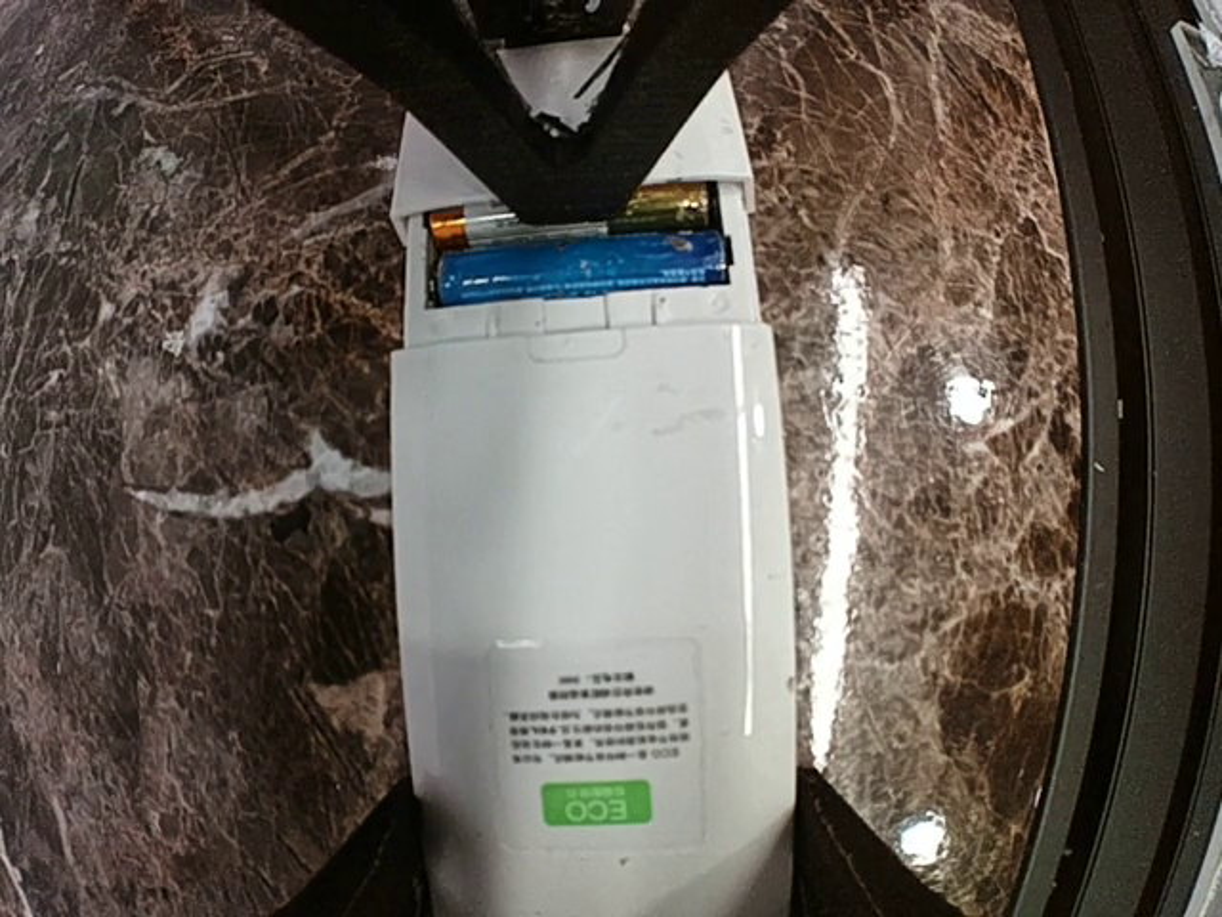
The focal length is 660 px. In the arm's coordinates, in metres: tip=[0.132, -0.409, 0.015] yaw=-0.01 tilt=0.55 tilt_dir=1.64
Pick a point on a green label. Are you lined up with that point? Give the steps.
Green label: pixel (596, 805)
Going straight down, the gripper lands at: (610, 807)
Offset right in the picture ≈ -0.002 m
Offset up in the picture ≈ 0.006 m
Picture right, in the arm's axes = (cos(yaw), sin(yaw)) = (cos(-0.01), sin(-0.01)) = (1.000, -0.010)
Picture up, in the arm's axes = (-sin(yaw), cos(yaw)) = (0.010, 1.000)
Move = offset right × picture right + offset up × picture up = -0.002 × (1.000, -0.010) + 0.006 × (0.010, 1.000) = (-0.002, 0.006) m
Goal = tip + move = (0.132, -0.409) + (-0.002, 0.006) = (0.130, -0.403) m
Distance to move = √((-0.002)² + 0.006²) = 0.006 m
Lined up (within 0.02 m)? 0.006 < 0.02, so yes
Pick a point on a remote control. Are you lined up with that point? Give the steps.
Remote control: pixel (583, 574)
Going straight down, the gripper lands at: (610, 807)
Offset right in the picture ≈ -0.003 m
Offset up in the picture ≈ 0.038 m
Picture right, in the arm's axes = (cos(yaw), sin(yaw)) = (cos(-0.01), sin(-0.01)) = (1.000, -0.010)
Picture up, in the arm's axes = (-sin(yaw), cos(yaw)) = (0.010, 1.000)
Move = offset right × picture right + offset up × picture up = -0.003 × (1.000, -0.010) + 0.038 × (0.010, 1.000) = (-0.003, 0.038) m
Goal = tip + move = (0.132, -0.409) + (-0.003, 0.038) = (0.129, -0.371) m
Distance to move = √((-0.003)² + 0.038²) = 0.038 m
Lined up (within 0.02 m)? 0.038 ≥ 0.02, so no
